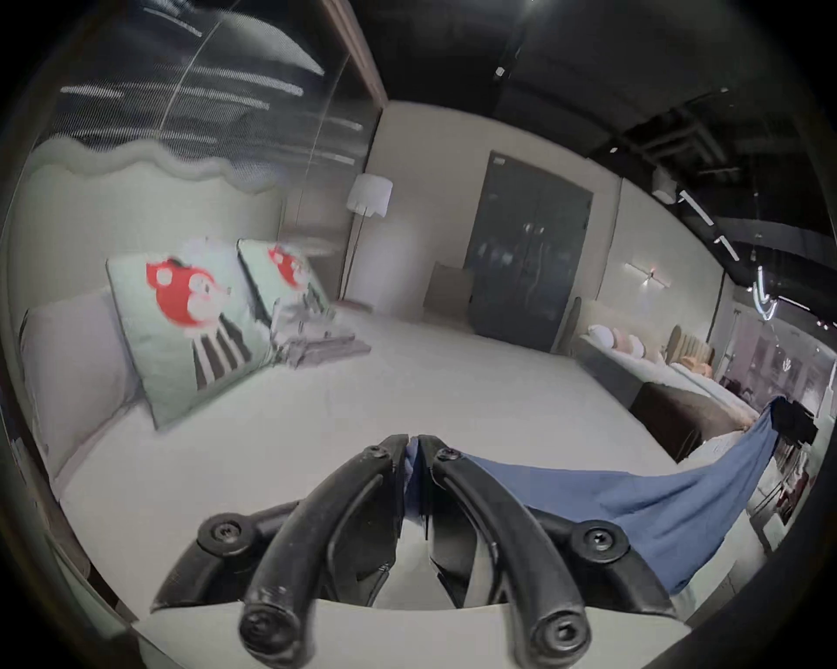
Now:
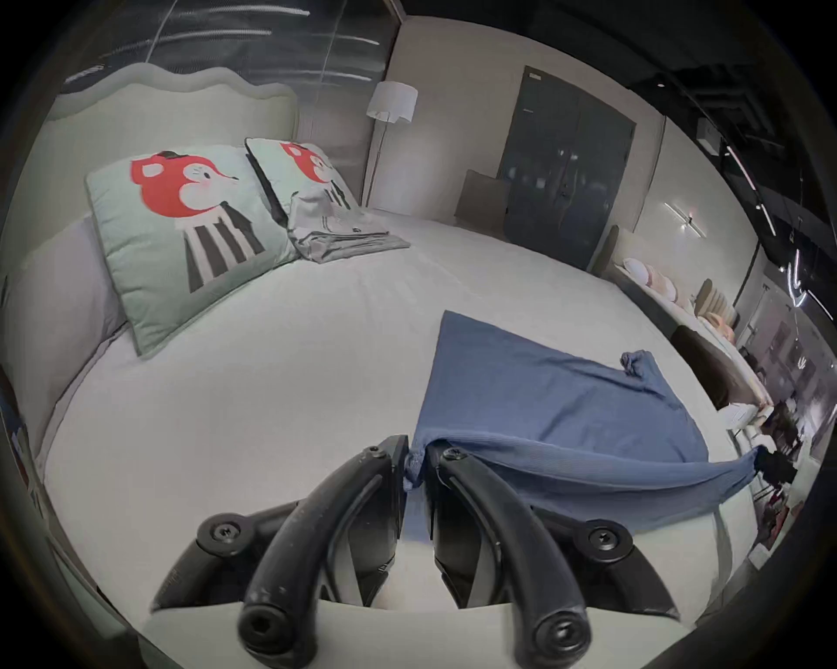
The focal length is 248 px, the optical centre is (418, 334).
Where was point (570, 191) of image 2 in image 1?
[534, 269]
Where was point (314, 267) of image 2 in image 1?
[291, 372]
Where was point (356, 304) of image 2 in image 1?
[321, 407]
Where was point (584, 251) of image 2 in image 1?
[550, 327]
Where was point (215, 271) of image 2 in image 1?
[215, 374]
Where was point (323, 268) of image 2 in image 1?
[298, 373]
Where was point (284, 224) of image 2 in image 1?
[268, 327]
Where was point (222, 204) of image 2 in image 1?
[220, 316]
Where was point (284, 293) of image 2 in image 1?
[267, 394]
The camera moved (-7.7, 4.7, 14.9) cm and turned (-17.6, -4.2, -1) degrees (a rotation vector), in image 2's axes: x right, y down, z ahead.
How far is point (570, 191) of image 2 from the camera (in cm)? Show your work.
In image 1: (534, 269)
Lens distortion: too large to triangulate
Depth by eye ≈ 210.2 cm
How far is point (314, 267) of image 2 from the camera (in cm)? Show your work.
In image 1: (291, 372)
Lens distortion: too large to triangulate
Depth by eye ≈ 50.5 cm
